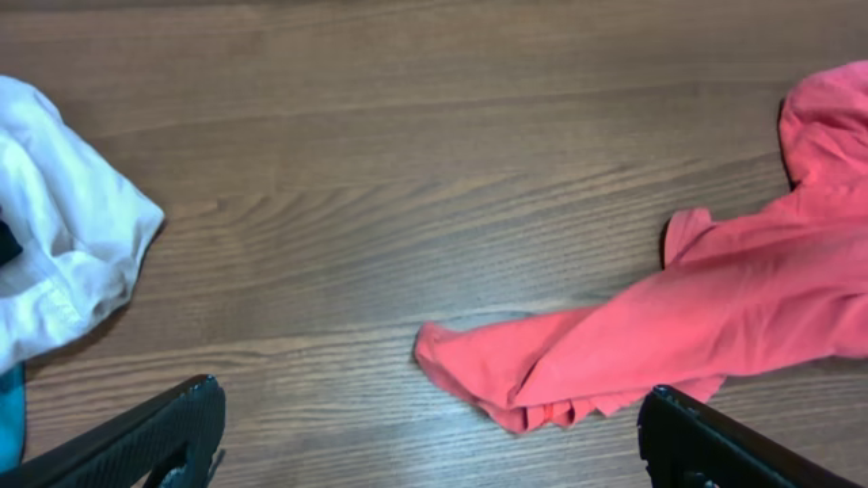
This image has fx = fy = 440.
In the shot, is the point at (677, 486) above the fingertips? no
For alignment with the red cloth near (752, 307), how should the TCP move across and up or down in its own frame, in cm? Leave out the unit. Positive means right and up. 24.6, -12.0
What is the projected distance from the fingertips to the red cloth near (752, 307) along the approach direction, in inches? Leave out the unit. 8.4
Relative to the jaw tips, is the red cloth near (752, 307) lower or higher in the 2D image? higher
